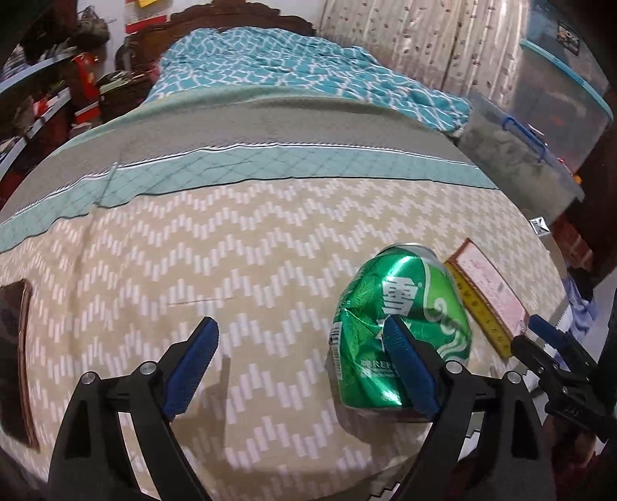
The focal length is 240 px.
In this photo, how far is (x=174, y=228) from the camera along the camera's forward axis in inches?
7.14

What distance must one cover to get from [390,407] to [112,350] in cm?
17.2

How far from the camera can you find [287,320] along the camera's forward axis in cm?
15.4

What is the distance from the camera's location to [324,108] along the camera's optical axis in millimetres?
437

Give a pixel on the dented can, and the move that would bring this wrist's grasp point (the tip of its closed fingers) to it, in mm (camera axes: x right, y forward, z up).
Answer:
(364, 312), offset (32, -14, 8)

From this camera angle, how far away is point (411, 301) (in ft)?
0.40

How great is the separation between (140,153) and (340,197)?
11.05 inches

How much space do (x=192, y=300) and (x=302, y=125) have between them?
1.114 feet

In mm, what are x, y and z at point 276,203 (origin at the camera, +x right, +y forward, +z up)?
(-24, 217, 52)

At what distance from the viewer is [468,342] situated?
11.4 centimetres

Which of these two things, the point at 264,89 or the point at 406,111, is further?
the point at 406,111

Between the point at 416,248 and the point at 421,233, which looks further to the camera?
the point at 421,233

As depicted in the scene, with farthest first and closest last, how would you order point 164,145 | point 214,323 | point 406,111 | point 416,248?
1. point 406,111
2. point 164,145
3. point 416,248
4. point 214,323

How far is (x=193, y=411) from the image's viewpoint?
0.11m

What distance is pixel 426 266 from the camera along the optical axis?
0.13 metres

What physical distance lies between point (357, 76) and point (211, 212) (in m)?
1.07

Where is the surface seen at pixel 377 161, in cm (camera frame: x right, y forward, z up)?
(10.7, 31.0, 14.0)

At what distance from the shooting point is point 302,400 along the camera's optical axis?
0.13 metres
